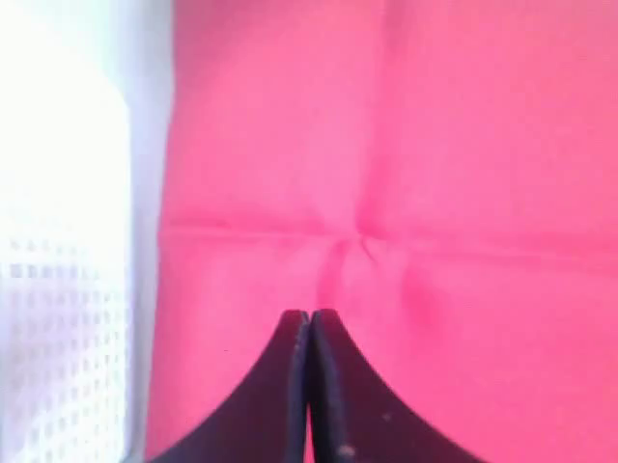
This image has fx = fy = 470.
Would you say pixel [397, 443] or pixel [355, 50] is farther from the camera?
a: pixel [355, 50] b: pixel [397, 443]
a
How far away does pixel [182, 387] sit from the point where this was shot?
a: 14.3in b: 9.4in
b
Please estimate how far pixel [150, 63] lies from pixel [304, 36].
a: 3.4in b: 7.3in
a
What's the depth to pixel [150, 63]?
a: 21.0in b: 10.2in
b
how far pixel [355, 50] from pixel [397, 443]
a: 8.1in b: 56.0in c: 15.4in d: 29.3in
a
